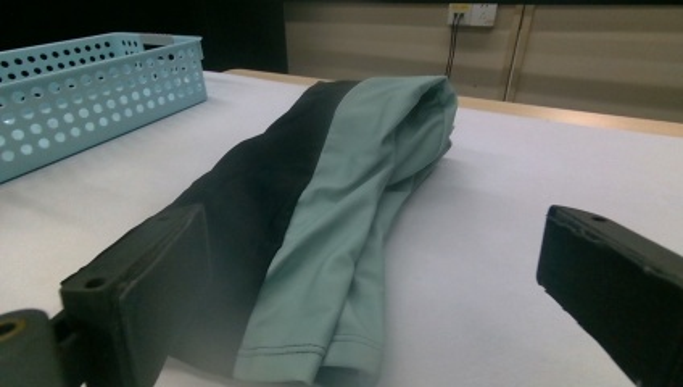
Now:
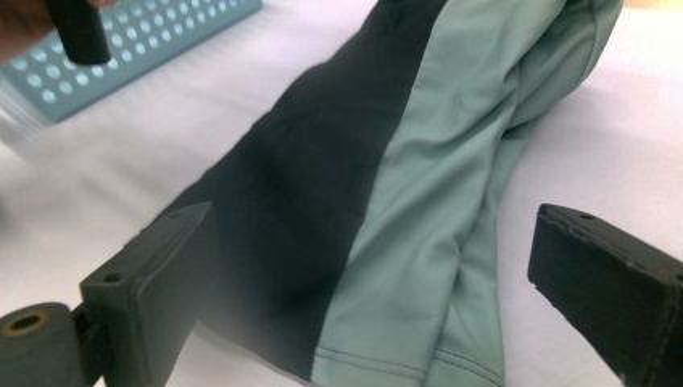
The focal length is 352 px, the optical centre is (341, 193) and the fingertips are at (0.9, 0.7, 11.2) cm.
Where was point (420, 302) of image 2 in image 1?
[323, 300]
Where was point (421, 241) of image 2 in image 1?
[324, 258]
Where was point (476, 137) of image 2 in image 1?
[365, 184]
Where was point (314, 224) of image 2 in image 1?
[241, 252]
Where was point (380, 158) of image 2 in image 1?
[296, 202]
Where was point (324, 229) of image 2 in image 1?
[248, 254]
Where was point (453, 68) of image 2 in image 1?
[350, 139]
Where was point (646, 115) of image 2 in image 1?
[496, 179]
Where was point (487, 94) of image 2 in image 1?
[371, 154]
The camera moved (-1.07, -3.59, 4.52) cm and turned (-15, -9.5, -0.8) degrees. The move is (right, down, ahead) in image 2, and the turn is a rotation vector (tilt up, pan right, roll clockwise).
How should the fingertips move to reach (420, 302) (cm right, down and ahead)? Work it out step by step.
Match in image 1: (323, 300)
Lens distortion: small
Corrected for the turn = (323, 300) rotated by (15, 9.5, 0.8) degrees = (381, 205)
Disparity in y = 205 - 302 = -97 px
Pixels from centre = 205 - 193 = 12 px
Depth = (focal length * move down - pixels from centre * move ahead) / disparity = (352 * (-3.59) - 12 * 4.52) / (-97) = (-1263.68 - 54.24) / (-97) = -1317.92 / (-97) = 13.6 cm
Right of the camera = (x - centre x) * depth / focal length = (420 - 341) * 13.6 / 352 = 3.1 cm
Down from the camera = (y - centre y) * depth / focal length = (302 - 193) * 13.6 / 352 = 4.2 cm
Offset = (right, down, depth) - fingertips = (3.1, 4.2, 13.6) - (0.9, 0.7, 11.2) = (2.2, 3.5, 2.4) cm
Is that point where the fingertips would close? no
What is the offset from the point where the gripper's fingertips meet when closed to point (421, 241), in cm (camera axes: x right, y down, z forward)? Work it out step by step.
Match in image 1: (324, 258)
Lens distortion: small
Corrected for the turn = (324, 258) rotated by (15, 9.5, 0.8) degrees = (382, 165)
Disparity in y = 165 - 241 = -76 px
Pixels from centre = 165 - 193 = -28 px
Depth = (focal length * move down - pixels from centre * move ahead) / disparity = (352 * (-3.59) - (-28) * 4.52) / (-76) = (-1263.68 - (-126.56)) / (-76) = -1137.12 / (-76) = 15.0 cm
Right of the camera = (x - centre x) * depth / focal length = (421 - 341) * 15.0 / 352 = 3.4 cm
Down from the camera = (y - centre y) * depth / focal length = (241 - 193) * 15.0 / 352 = 2.0 cm
Offset = (right, down, depth) - fingertips = (3.4, 2.0, 15.0) - (0.9, 0.7, 11.2) = (2.5, 1.3, 3.8) cm
Is that point where the fingertips would close? no
